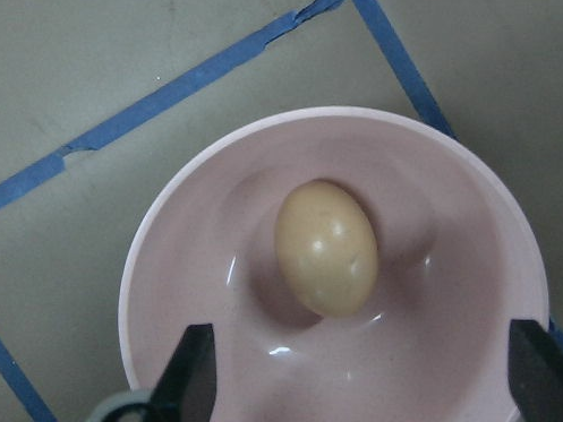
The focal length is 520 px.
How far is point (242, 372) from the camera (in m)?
0.22
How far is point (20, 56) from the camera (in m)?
0.23
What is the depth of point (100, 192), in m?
0.24
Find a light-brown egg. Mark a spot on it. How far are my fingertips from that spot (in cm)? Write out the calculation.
Where the fingertips would meet: at (358, 340), depth ≈ 16.0 cm
Light-brown egg: at (326, 247), depth ≈ 21.1 cm
Ahead = object depth - fingertip depth = 21.1 - 16.0 = 5.1 cm
Right of the fingertips ≈ -0.9 cm
Down from the fingertips ≈ -1.9 cm
Distance = √(ahead² + right² + down²) = √(5.1² + (-0.9)² + (-1.9)²) = 5.5 cm
